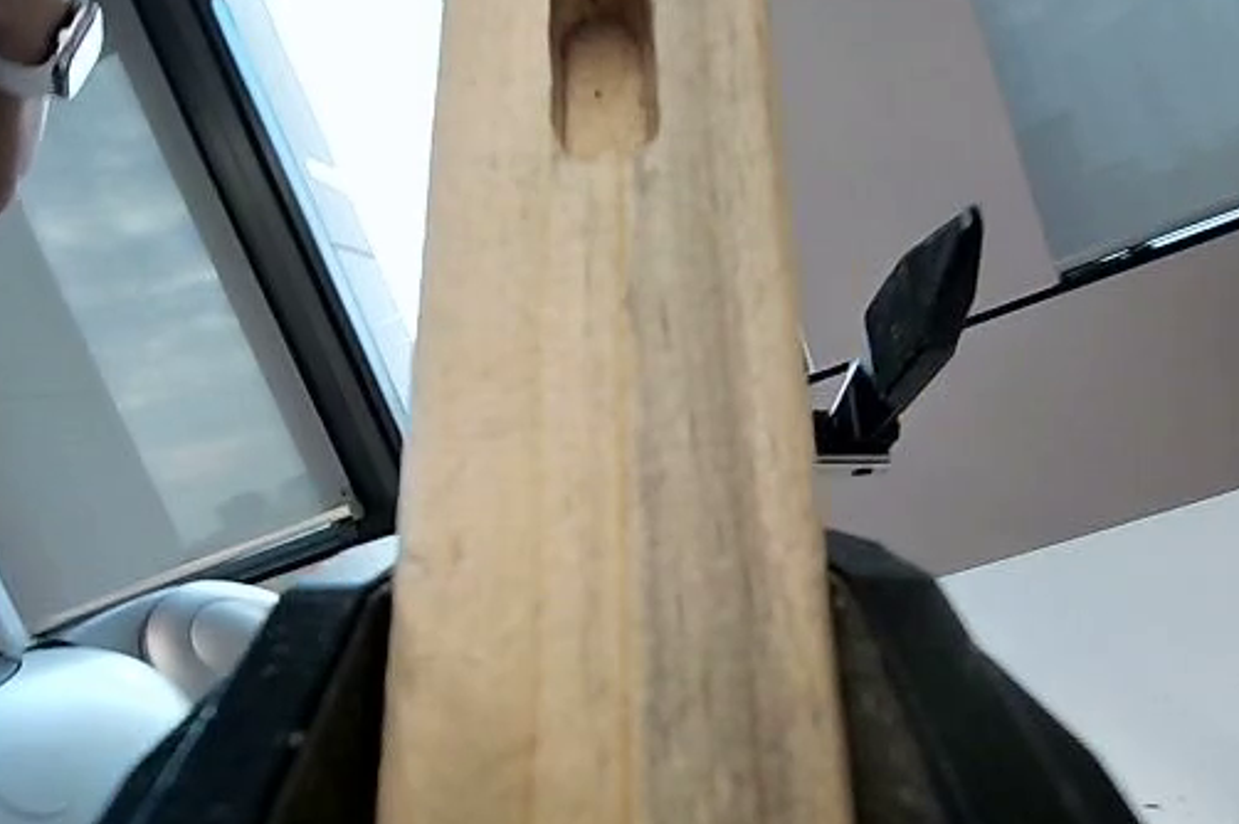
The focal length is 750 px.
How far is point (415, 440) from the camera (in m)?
0.078
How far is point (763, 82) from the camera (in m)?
0.089
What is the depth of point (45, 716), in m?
0.187
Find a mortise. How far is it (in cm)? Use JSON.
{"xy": [600, 13], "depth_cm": 9.8}
